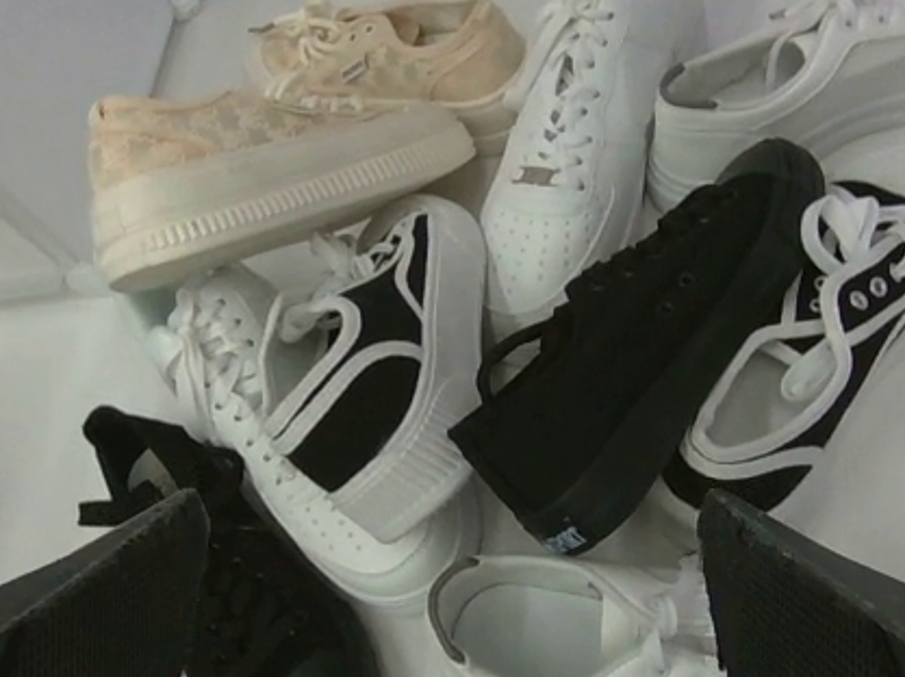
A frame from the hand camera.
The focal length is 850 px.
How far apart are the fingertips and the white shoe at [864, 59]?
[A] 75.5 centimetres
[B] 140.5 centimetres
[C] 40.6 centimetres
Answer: C
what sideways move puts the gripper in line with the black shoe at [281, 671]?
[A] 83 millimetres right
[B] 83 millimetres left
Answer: B
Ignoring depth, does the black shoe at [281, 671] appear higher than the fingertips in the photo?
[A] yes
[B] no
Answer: B
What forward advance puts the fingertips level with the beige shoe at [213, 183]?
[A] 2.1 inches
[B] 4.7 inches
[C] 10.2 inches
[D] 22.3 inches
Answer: C
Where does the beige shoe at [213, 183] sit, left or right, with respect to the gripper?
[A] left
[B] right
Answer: A
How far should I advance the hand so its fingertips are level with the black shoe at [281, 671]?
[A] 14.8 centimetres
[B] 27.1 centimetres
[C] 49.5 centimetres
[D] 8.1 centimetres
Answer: D
